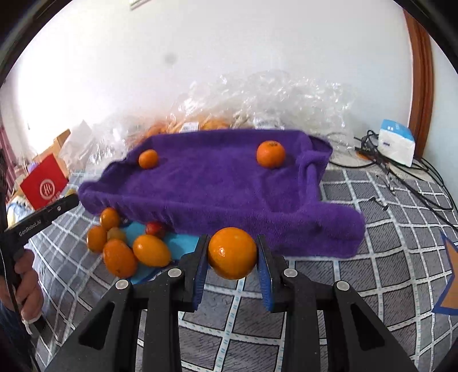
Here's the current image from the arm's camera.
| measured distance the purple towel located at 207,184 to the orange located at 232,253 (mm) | 162 |
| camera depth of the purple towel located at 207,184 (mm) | 245 |
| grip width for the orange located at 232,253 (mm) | 28 |
